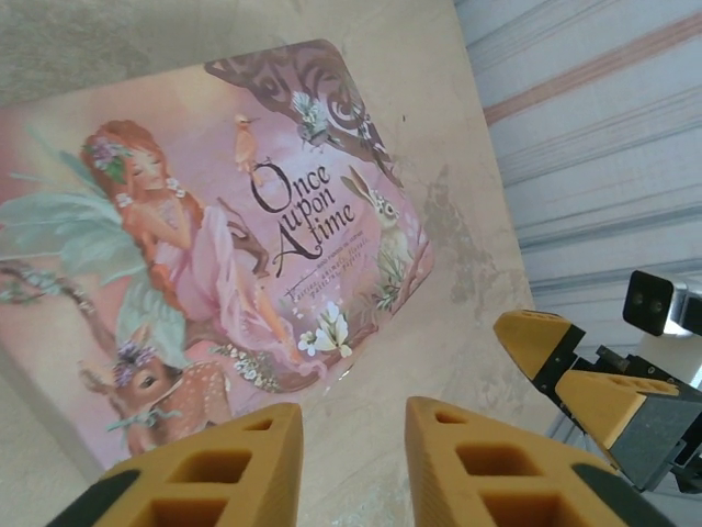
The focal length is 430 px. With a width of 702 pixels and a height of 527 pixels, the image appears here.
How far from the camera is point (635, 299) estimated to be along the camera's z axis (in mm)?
313

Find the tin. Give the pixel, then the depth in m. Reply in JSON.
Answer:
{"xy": [221, 243], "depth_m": 0.203}

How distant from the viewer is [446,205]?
0.521m

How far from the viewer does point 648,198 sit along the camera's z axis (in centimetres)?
58.8

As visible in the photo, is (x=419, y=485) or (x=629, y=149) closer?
(x=419, y=485)

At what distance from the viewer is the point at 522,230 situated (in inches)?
27.83

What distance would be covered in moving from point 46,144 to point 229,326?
102 millimetres

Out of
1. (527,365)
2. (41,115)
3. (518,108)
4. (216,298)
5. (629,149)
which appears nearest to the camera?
(41,115)

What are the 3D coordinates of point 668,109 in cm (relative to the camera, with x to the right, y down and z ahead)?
(42.3, -19.9, 55.5)

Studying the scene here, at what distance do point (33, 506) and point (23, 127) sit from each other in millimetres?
175

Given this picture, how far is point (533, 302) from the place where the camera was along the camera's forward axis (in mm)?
654

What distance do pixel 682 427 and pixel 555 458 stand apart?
0.235m

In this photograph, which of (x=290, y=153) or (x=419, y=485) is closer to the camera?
(x=419, y=485)

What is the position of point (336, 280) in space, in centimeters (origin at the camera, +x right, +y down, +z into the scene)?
(-0.6, 1.2, 25.0)

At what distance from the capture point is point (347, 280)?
257 mm

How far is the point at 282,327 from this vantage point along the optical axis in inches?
8.65

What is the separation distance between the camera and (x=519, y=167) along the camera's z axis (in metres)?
0.690

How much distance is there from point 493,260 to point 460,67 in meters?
0.284
